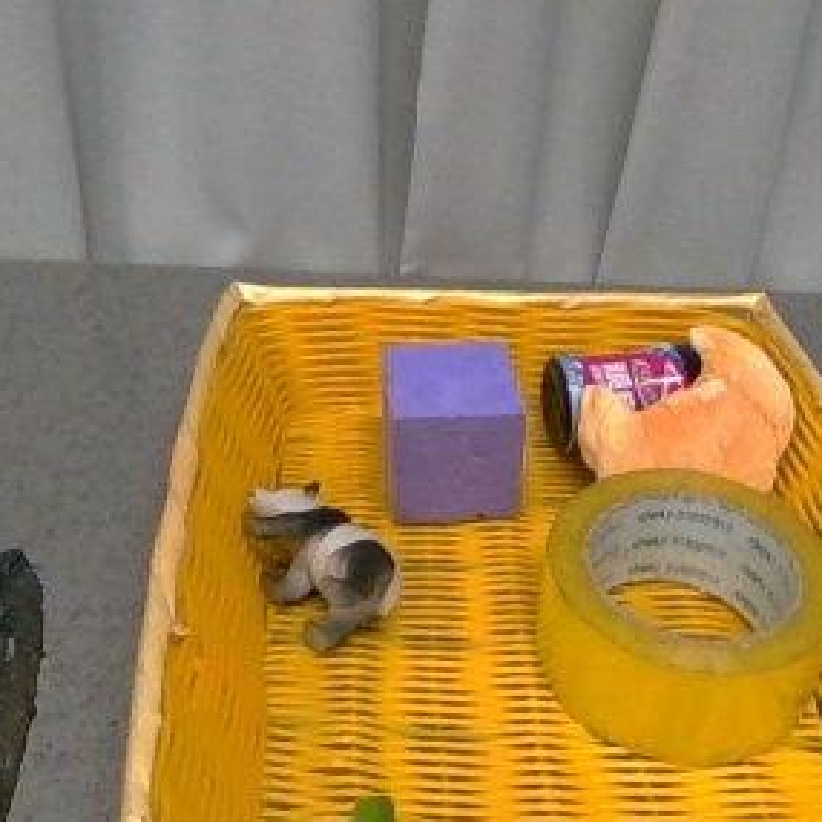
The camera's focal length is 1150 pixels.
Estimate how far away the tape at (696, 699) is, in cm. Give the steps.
Physical span ≈ 10.0 cm
Edges: (546, 575), (821, 658)
Span in the image = sqrt((821 - 546)^2 + (658 - 575)^2) = 287 px
Depth = focal length * physical span / span in the image = 1150 * 10.0 / 287 = 40.1 cm
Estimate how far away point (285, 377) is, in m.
0.584
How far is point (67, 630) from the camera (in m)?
0.468
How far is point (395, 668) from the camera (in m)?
0.452
